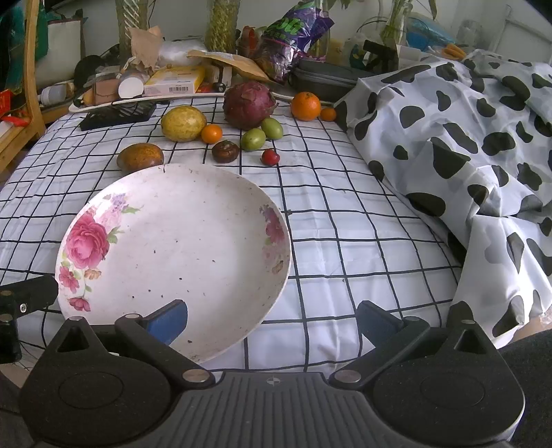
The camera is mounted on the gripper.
Q: How far is the surface at [307, 37] from where the picture was taken? Answer in inches.
A: 16.5 inches
Q: What is the distance between the surface at [362, 297] and the surface at [269, 387], measured point to point? Answer in inches.
A: 7.2 inches
Q: If you measured straight from the surface at [230, 37] to the surface at [423, 152] with a ruler, what would you get? Answer in inches.
A: 19.5 inches
Q: The surface at [230, 37] and the surface at [269, 387]: which of them is farther from the lens?
A: the surface at [230, 37]
Q: The surface at [423, 152] farther than the surface at [362, 297] by? Answer in inches.
A: 3.1 inches
Q: the surface at [333, 261] or the surface at [114, 64] nearer to camera
A: the surface at [333, 261]
Q: Let me check the distance from the surface at [307, 37] to the surface at [333, 261]. Answer in inches.
A: 19.1 inches
